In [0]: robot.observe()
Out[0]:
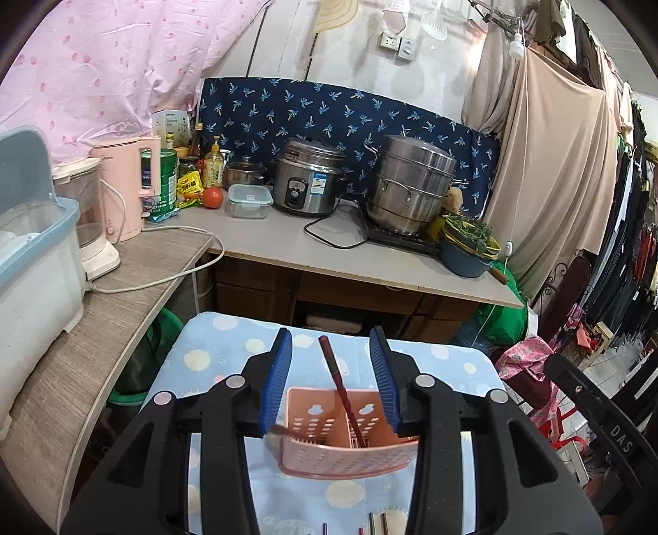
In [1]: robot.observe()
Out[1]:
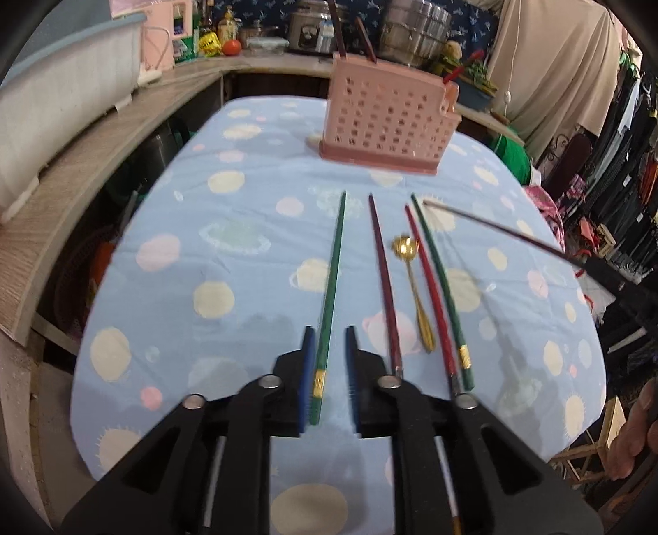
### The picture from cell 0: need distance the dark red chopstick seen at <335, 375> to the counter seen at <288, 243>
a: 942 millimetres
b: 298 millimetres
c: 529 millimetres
c

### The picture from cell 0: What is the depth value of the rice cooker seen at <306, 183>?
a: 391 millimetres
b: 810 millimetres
b

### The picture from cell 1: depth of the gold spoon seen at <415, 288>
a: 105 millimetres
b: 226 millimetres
b

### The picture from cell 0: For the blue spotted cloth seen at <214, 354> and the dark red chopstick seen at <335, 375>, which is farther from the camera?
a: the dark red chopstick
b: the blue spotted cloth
b

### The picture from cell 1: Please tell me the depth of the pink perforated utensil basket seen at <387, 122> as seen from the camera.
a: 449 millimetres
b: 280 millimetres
b

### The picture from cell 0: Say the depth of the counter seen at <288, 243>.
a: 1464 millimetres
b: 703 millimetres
b

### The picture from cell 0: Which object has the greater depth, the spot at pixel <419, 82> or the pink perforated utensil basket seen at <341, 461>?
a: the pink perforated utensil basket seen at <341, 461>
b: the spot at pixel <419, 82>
b

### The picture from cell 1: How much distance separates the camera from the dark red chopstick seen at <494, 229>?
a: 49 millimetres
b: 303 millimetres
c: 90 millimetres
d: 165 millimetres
b

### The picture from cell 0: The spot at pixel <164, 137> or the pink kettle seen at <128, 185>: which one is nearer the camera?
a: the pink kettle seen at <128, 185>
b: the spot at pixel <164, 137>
a

